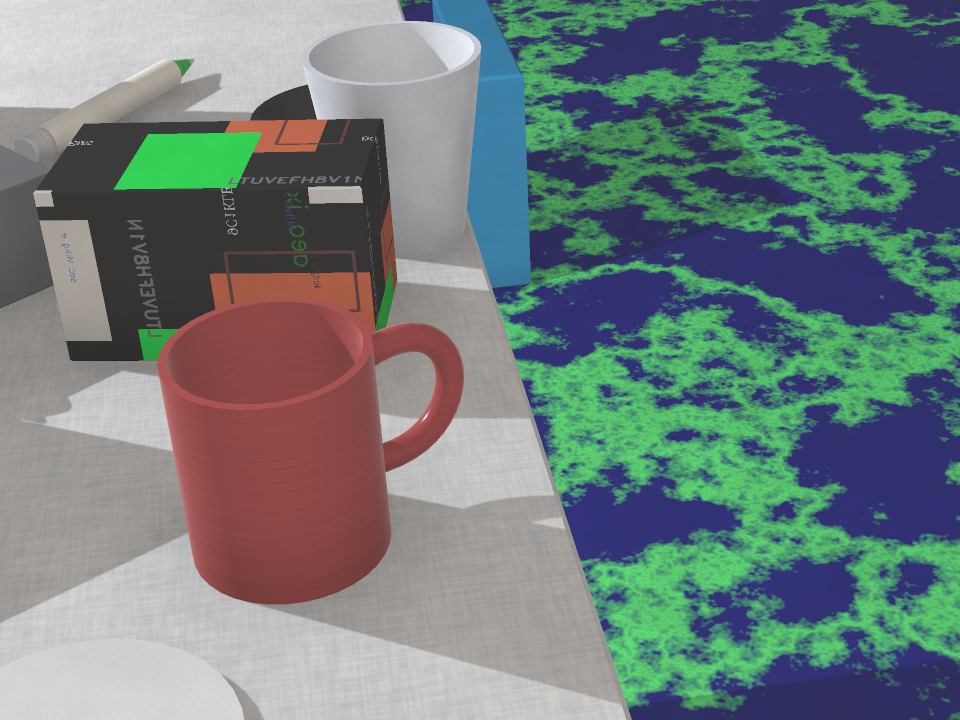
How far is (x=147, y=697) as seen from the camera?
45.5 centimetres

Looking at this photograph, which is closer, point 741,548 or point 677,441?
point 741,548

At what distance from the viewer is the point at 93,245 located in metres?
0.599

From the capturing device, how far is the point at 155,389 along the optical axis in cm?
60.7

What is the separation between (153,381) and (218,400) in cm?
10.4

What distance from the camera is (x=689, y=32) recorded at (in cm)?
297.0

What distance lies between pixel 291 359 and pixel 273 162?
11.2 cm

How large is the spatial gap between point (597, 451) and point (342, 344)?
4.302 feet

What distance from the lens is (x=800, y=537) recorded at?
5.406ft

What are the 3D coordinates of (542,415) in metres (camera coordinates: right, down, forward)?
(0.076, 0.068, 1.870)

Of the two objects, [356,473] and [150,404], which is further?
[150,404]

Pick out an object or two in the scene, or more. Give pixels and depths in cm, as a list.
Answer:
- cup (408, 115): 64.7 cm
- marker (102, 108): 82.7 cm

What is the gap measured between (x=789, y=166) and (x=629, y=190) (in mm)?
266

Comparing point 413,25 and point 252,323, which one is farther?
point 413,25

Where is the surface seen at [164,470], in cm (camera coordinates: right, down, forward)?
(-11.5, 4.0, 56.0)

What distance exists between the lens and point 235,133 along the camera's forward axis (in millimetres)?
626

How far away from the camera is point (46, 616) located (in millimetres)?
494

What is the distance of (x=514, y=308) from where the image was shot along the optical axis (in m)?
2.095
